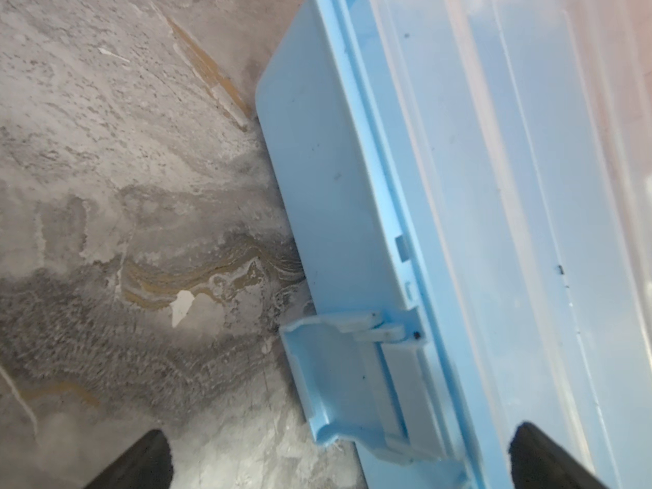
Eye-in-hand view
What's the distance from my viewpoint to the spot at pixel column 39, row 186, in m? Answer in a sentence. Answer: The spot at pixel column 39, row 186 sits about 0.118 m away.
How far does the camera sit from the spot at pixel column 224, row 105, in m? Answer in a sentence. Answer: I'd say 0.159 m.
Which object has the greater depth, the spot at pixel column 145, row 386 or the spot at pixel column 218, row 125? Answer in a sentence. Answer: The spot at pixel column 218, row 125 is more distant.
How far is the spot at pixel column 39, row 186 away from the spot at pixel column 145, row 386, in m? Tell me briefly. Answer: Roughly 0.071 m in a straight line.
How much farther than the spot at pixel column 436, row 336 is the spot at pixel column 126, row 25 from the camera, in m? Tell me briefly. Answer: Something like 0.052 m.
